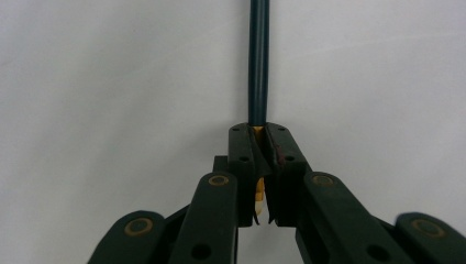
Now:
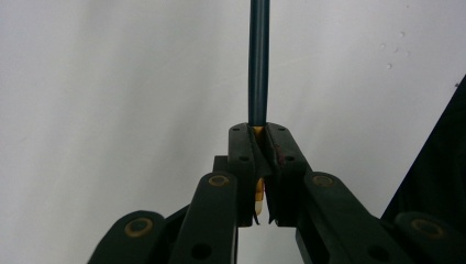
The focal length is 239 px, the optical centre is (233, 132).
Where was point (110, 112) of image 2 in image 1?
[169, 51]
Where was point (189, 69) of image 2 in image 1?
[321, 10]
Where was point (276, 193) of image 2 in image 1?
on the gripper
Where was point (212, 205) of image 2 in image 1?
on the gripper
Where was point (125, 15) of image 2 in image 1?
out of view
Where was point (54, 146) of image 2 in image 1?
[53, 90]
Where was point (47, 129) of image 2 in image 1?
[48, 56]
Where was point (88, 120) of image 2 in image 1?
[126, 56]
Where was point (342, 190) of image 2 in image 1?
on the gripper
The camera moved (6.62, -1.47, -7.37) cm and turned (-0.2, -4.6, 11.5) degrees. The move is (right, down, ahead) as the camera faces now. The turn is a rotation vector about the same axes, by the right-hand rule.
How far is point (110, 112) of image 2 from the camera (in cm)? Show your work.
Same point in image 1: (169, 51)
Lens distortion: small
With the camera's turn undone = (169, 51) rotated by (0.2, 4.6, -11.5) degrees = (174, 64)
Disparity in x = 174 − 110 = 64 px
Pixels from centre = 174 − 233 = -59 px
Depth = (focal length × move right − pixels from centre × move ahead) / disparity = (239 × 6.62 − (-59) × (-7.37)) / 64 = (1582.18 − 434.83) / 64 = 1147.35 / 64 = 17.9 cm
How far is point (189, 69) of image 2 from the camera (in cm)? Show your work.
Same point in image 1: (321, 10)
Lens distortion: small
With the camera's turn undone = (321, 10) rotated by (0.2, 4.6, -11.5) degrees = (316, -12)
Disparity in x = 316 − 189 = 127 px
Pixels from centre = 316 − 233 = 83 px
Depth = (focal length × move right − pixels from centre × move ahead) / disparity = (239 × 6.62 − 83 × (-7.37)) / 127 = (1582.18 − (-611.71)) / 127 = 2193.89 / 127 = 17.3 cm
